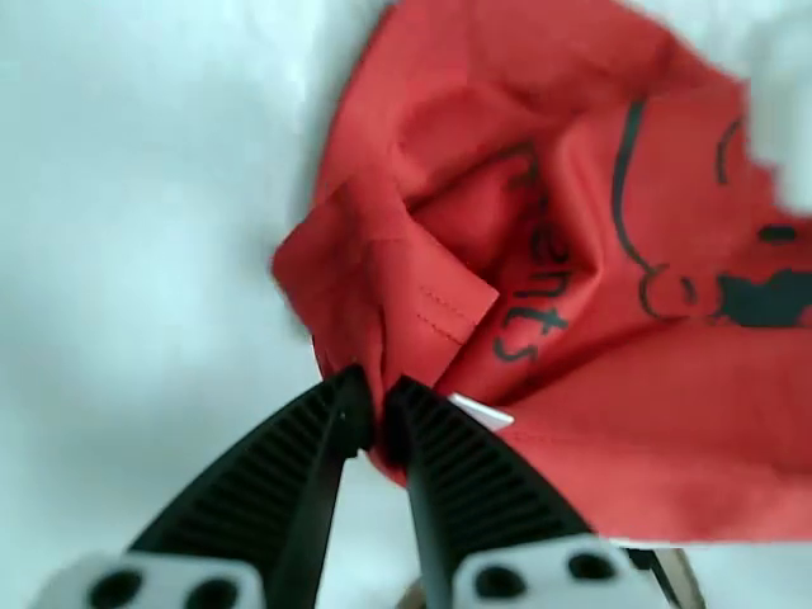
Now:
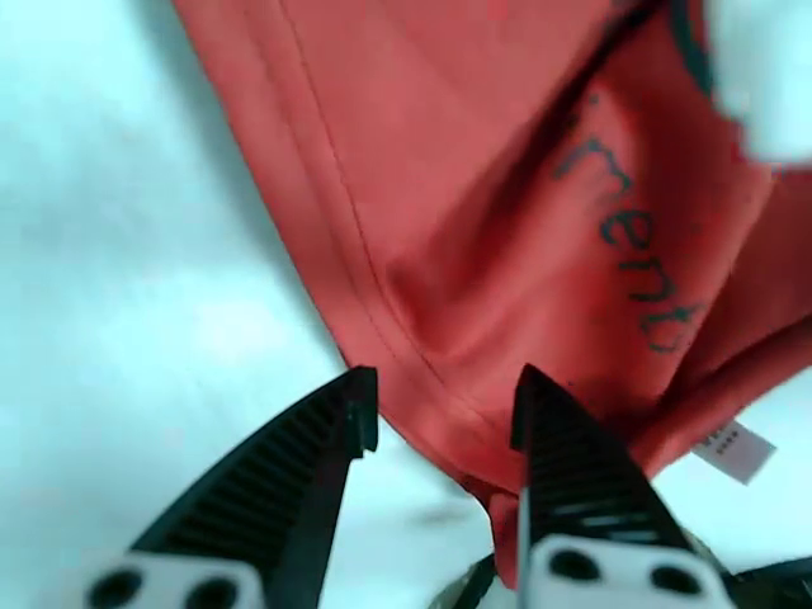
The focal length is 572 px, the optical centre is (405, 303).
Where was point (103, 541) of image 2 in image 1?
[148, 391]
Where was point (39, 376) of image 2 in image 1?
[186, 196]
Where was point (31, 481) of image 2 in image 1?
[119, 301]
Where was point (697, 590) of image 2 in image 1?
on the gripper
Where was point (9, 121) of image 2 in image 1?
out of view
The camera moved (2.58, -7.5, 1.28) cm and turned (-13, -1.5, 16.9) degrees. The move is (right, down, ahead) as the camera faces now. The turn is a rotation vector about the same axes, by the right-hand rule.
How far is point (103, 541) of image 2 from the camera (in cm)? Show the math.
Match in image 1: (148, 391)
Lens distortion: small
Without the rotation = (148, 391) rotated by (13, 1.5, -16.9) degrees = (188, 328)
Parallax in y = 328 - 541 = -213 px
Pixels from centre = 328 - 303 = 25 px
Depth = (focal length * move down - pixels from centre * move ahead) / parallax = (572 * (-7.5) - 25 * 1.28) / (-213) = (-4290 - 32) / (-213) = -4322 / (-213) = 20.3 cm
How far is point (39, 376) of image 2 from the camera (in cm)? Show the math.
Match in image 1: (186, 196)
Lens distortion: small
Without the rotation = (186, 196) rotated by (13, 1.5, -16.9) degrees = (149, 129)
Parallax in y = 129 - 376 = -247 px
Pixels from centre = 129 - 303 = -174 px
Depth = (focal length * move down - pixels from centre * move ahead) / parallax = (572 * (-7.5) - (-174) * 1.28) / (-247) = (-4290 - (-222.72)) / (-247) = -4067.28 / (-247) = 16.5 cm
